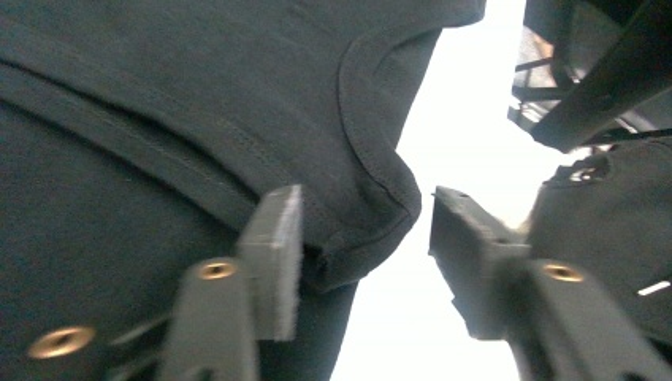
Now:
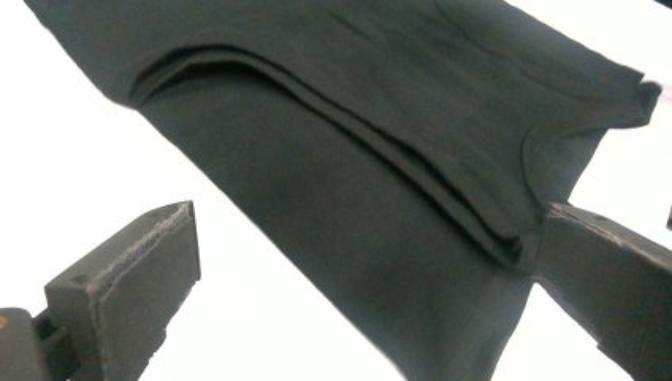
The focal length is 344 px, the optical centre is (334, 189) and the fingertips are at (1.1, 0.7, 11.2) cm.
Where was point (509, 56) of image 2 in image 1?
out of view
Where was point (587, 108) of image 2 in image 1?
[417, 4]
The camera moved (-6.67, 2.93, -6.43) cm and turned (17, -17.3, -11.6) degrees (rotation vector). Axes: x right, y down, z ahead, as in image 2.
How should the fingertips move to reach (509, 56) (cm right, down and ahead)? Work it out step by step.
Same point in image 1: out of view, so can't triangulate
Estimated depth: about 28.9 cm
Right of the camera: about 14.9 cm
Down from the camera: about -11.3 cm
From the fingertips = (right, down, depth) - fingertips = (14.9, -11.3, 28.9) - (1.1, 0.7, 11.2) = (13.8, -12.0, 17.7) cm
Would the fingertips close on that exact spot? no
